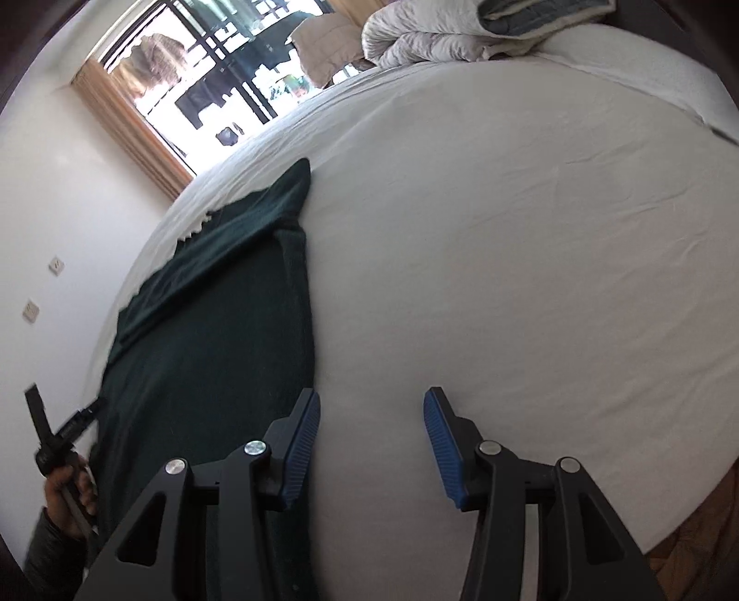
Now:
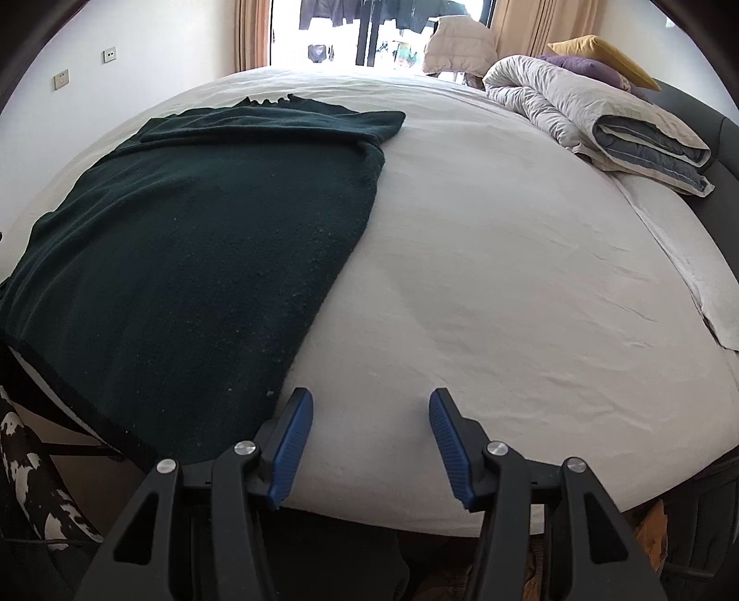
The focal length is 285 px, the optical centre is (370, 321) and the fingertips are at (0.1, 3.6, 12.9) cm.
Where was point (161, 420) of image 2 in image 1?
out of view
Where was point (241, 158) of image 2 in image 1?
[196, 327]
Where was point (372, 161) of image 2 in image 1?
[289, 254]
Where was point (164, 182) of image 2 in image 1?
[152, 387]
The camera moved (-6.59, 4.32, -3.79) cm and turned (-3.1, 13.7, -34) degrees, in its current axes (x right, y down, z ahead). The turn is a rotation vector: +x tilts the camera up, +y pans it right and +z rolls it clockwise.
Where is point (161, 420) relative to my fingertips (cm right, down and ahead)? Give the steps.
In image 1: out of view, so can't triangulate
Depth by eye ~ 10.1 cm
Right of the camera ~ -9.8 cm
Down from the camera ~ 4.7 cm
From the fingertips = (right, down, depth) - fingertips = (-9.8, 4.7, 10.1) - (0.1, 3.6, 12.9) = (-9.9, 1.1, -2.8) cm
Is that point where the fingertips would close? no
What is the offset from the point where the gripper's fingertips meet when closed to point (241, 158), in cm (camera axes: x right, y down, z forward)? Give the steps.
In image 1: (196, 327)
Lens distortion: significant, but it mostly cancels in the depth
With the camera's turn undone = (196, 327) rotated by (3.1, -13.7, 34) degrees = (125, 170)
Disparity in x = 125 - 241 = -116 px
Pixels from centre = 125 - 370 = -245 px
Depth = (focal length * move right - pixels from centre * move ahead) / disparity = (285 * (-6.59) - (-245) * (-3.79)) / (-116) = (-1878.15 - 928.55) / (-116) = -2806.7 / (-116) = 24.2 cm
Right of the camera ~ -13.6 cm
Down from the camera ~ -17.2 cm
From the fingertips = (right, down, depth) - fingertips = (-13.6, -17.2, 24.2) - (0.1, 3.6, 12.9) = (-13.7, -20.8, 11.3) cm
Is that point where the fingertips would close? no
